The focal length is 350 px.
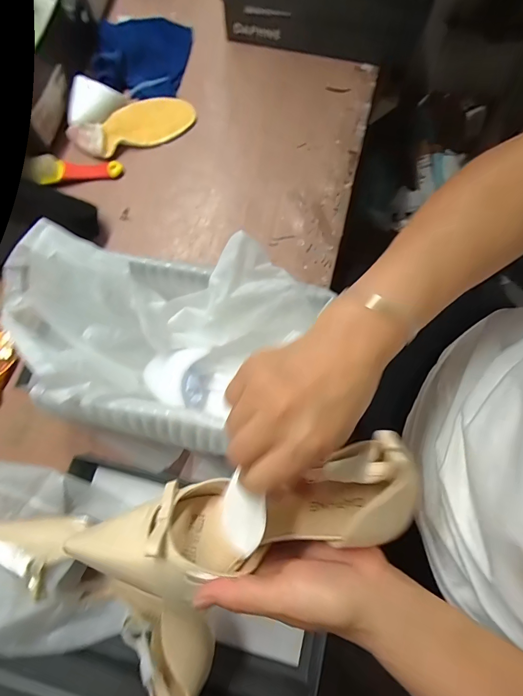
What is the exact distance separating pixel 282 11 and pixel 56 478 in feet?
2.271

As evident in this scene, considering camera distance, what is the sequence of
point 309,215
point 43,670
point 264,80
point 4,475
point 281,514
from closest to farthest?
point 281,514, point 43,670, point 4,475, point 309,215, point 264,80

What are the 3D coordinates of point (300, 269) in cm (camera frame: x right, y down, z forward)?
(5.3, -10.7, 47.9)

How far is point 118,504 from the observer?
39.9cm

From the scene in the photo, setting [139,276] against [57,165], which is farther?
[57,165]

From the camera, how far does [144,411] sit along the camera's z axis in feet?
1.096

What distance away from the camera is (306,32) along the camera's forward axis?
539mm

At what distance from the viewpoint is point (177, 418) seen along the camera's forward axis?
1.088ft

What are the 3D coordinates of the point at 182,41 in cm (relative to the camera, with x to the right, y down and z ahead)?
(-12.3, -47.7, 54.7)

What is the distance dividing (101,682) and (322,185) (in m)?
0.602

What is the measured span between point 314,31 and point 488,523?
0.685m

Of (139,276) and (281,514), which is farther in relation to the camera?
(139,276)

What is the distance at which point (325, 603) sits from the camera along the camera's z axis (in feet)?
0.690

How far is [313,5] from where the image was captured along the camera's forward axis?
19.78 inches

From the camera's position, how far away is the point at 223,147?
20.72 inches

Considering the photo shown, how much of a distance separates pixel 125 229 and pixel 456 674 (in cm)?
54.7

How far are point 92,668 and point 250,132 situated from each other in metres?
0.666

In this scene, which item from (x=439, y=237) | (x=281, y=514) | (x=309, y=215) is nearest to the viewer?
(x=439, y=237)

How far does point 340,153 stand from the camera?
1.690 ft

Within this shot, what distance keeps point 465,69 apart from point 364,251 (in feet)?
1.567

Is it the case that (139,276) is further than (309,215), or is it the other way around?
(309,215)

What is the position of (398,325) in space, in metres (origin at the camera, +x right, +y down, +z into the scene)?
(0.088, -0.014, 0.226)

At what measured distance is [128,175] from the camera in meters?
0.509
